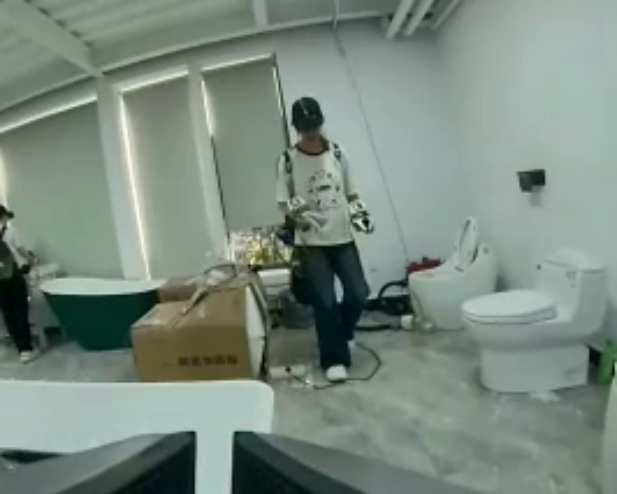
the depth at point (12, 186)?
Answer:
About 113.9 in
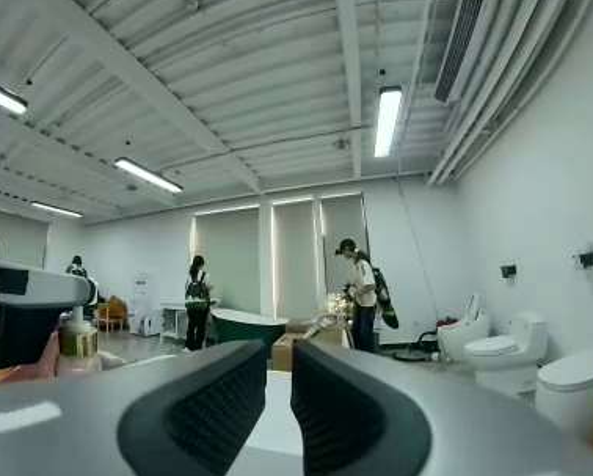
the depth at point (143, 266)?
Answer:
About 172.3 in
